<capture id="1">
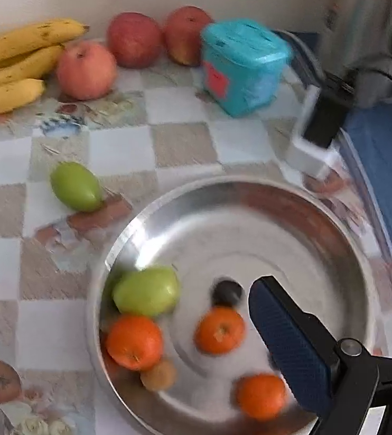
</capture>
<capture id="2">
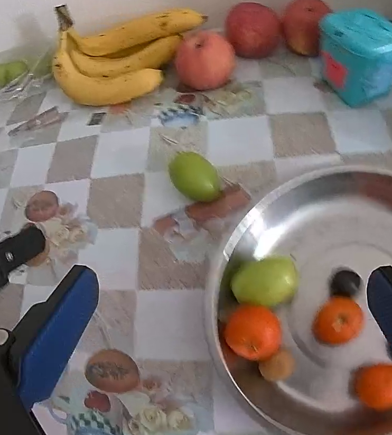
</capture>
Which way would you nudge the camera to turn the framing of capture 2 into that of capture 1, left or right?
right
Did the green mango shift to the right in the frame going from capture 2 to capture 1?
no
